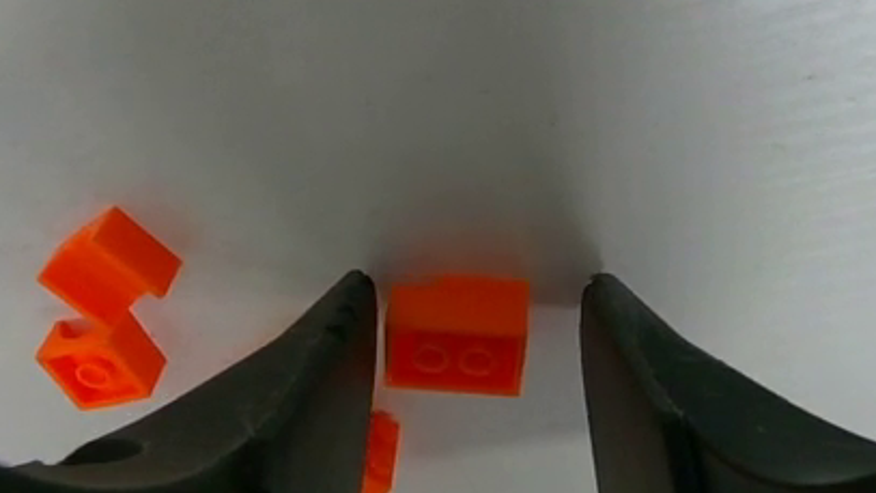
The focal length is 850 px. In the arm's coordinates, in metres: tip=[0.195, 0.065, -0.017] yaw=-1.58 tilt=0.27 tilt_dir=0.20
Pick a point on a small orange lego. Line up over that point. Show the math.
Small orange lego: pixel (457, 328)
Spot straight below the gripper: (476, 295)
Error right in the picture ≈ -0.003 m
Error up in the picture ≈ 0.000 m
Picture right, in the arm's axes = (cos(yaw), sin(yaw)) = (cos(-1.58), sin(-1.58)) = (-0.009, -1.000)
Picture up, in the arm's axes = (-sin(yaw), cos(yaw)) = (1.000, -0.009)
Move = error right × picture right + error up × picture up = -0.003 × (-0.009, -1.000) + 0.000 × (1.000, -0.009) = (0.000, 0.003) m
Goal = tip + move = (0.195, 0.065) + (0.000, 0.003) = (0.195, 0.068) m
Length of the move = √(0.000² + 0.003²) = 0.003 m
Lined up already (within 0.02 m)? 0.003 < 0.02, so yes
